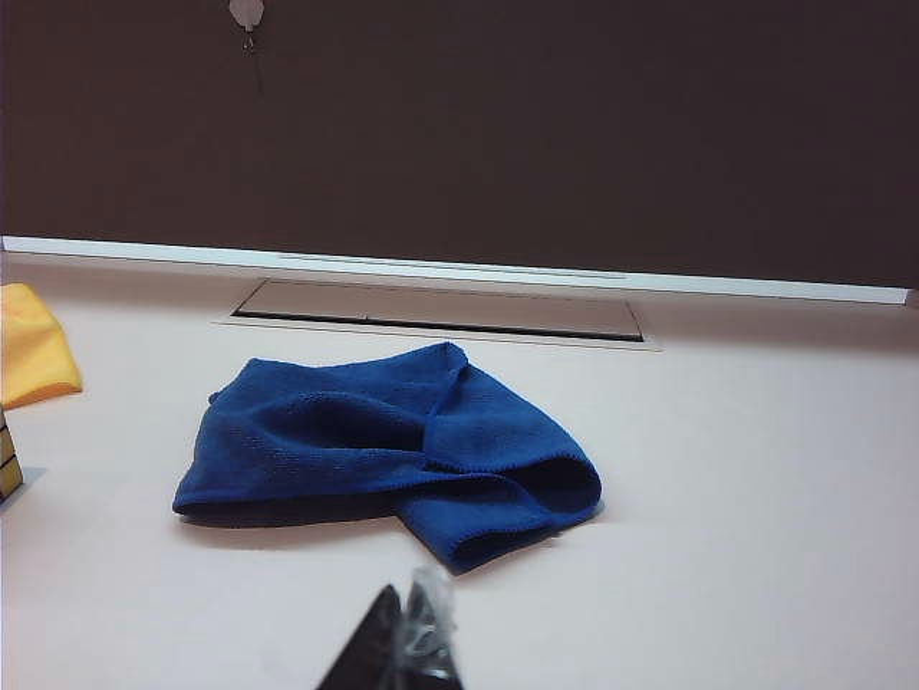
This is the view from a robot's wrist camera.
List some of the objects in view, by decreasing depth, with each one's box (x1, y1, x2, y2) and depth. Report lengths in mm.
1. yellow cloth: [0, 283, 82, 410]; 484 mm
2. blue cloth: [174, 342, 600, 572]; 372 mm
3. yellow black block: [0, 408, 23, 502]; 357 mm

